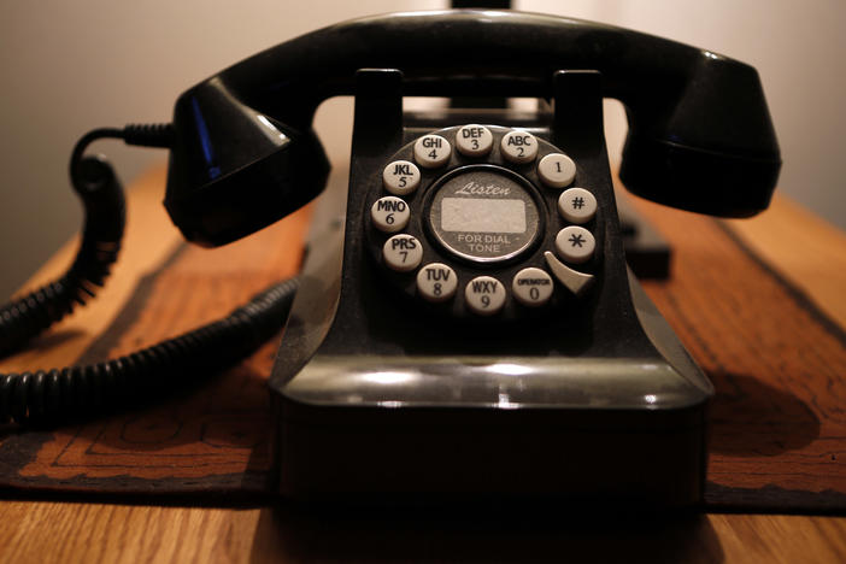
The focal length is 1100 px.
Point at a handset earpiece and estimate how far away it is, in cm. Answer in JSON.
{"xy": [236, 166], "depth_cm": 42.0}
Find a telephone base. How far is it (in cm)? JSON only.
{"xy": [485, 435], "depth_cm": 34.3}
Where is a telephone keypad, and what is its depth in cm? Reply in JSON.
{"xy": [483, 223], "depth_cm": 38.9}
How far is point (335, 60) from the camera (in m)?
0.427
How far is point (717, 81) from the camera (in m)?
0.431
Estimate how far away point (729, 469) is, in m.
0.388
